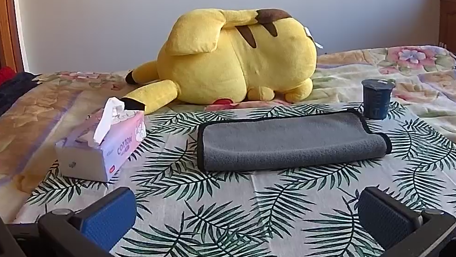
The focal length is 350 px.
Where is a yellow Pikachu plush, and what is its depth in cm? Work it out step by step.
Pixel: (237, 55)
Edge pixels: (215, 9), (222, 98)
Size in pixels = sqrt((222 - 215)^2 + (98 - 9)^2) = 89 px
Physical size: about 21.0 cm
Distance = focal length * physical size / size in pixels = 350 * 21.0 / 89 = 82.6 cm
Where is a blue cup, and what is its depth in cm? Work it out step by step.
Pixel: (376, 91)
Edge pixels: (378, 79), (378, 119)
Size in pixels = 119 - 79 = 40 px
Physical size: about 7.8 cm
Distance = focal length * physical size / size in pixels = 350 * 7.8 / 40 = 68.2 cm
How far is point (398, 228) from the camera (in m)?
0.101
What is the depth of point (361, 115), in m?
0.622
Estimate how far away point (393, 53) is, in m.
1.098
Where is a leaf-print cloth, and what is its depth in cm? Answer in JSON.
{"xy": [286, 227], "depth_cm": 36.4}
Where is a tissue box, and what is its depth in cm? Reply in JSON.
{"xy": [80, 160], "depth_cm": 44.4}
